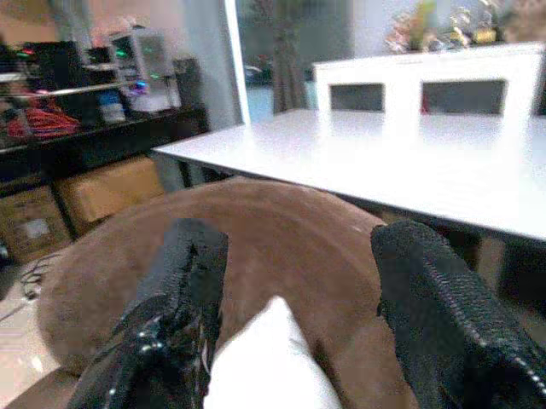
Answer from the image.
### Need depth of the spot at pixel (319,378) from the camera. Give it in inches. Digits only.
11.4

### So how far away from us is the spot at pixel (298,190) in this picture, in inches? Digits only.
23.1

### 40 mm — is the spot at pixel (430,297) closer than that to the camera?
Nope

